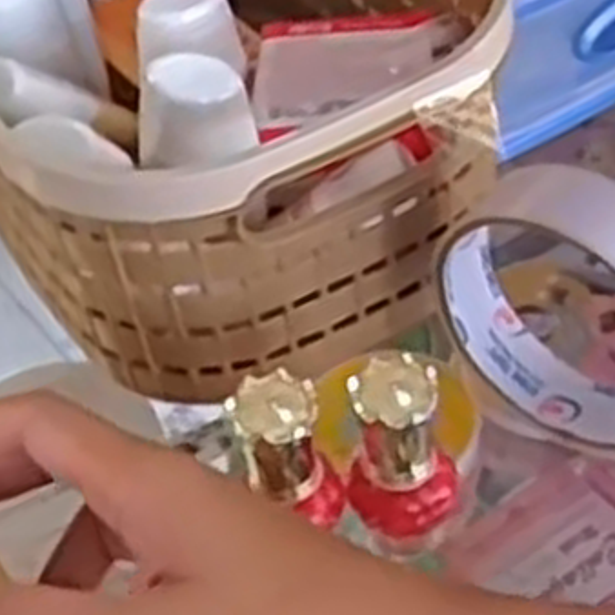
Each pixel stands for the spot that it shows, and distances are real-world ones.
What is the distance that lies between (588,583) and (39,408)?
0.32m

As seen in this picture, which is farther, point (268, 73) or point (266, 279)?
point (268, 73)

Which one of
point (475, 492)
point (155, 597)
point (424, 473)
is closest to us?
point (155, 597)

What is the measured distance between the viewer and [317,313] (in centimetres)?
42.1

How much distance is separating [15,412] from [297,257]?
9.0cm

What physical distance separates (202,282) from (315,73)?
86 mm

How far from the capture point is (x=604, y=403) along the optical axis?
0.41 metres

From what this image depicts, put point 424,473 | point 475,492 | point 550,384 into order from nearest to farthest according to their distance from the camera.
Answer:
point 424,473, point 550,384, point 475,492

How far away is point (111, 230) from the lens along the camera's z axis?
38.1 cm

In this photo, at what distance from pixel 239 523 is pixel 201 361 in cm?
10.2

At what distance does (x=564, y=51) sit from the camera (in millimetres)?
497

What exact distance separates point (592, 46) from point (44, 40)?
0.19 meters

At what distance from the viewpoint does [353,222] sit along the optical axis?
1.328 feet

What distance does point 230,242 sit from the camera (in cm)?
38.3

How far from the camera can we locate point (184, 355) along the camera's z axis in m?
0.42

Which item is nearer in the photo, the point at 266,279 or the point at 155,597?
the point at 155,597

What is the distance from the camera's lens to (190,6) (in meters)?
0.42

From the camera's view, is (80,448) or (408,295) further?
(408,295)

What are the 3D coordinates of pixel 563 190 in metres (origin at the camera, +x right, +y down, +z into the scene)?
(0.067, -0.031, 0.369)

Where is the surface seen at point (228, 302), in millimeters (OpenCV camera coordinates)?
(-22, -1, 399)

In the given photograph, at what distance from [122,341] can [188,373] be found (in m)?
0.02

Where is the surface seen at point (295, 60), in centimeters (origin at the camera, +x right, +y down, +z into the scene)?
(-0.4, -7.7, 44.3)

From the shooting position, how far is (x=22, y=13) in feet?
1.47
